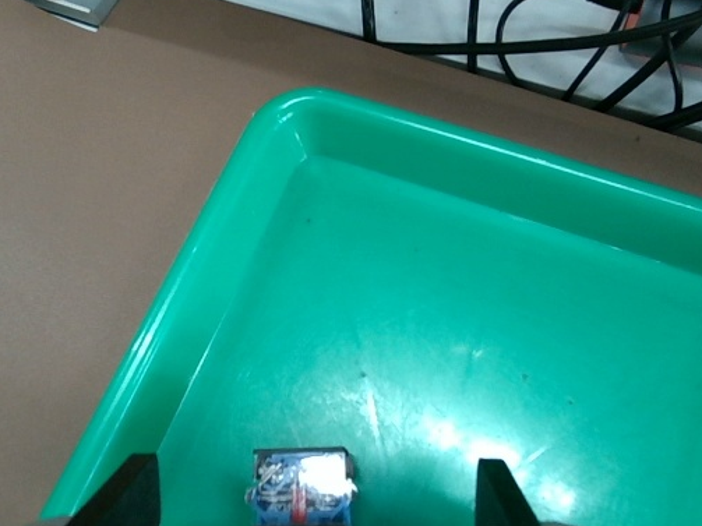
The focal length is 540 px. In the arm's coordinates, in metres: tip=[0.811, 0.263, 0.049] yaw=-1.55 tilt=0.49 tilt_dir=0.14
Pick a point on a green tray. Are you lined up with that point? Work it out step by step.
Green tray: pixel (430, 296)
Going straight down, the gripper lands at: (330, 472)
Error right in the image: about 0.039 m
Error up in the image: about 0.071 m
Image right, in the arm's axes = (cos(yaw), sin(yaw)) = (cos(-1.55), sin(-1.55)) = (0.021, -1.000)
Image up, in the arm's axes = (-sin(yaw), cos(yaw)) = (1.000, 0.021)
Move = error right * image right + error up * image up = 0.039 * (0.021, -1.000) + 0.071 * (1.000, 0.021) = (0.072, -0.038) m
Target = tip + move = (0.811, 0.263) + (0.072, -0.038) = (0.883, 0.225) m
Distance to move = sqrt(0.072^2 + (-0.038)^2) = 0.081 m
Lined up (within 0.02 m)? 0.081 >= 0.02, so no
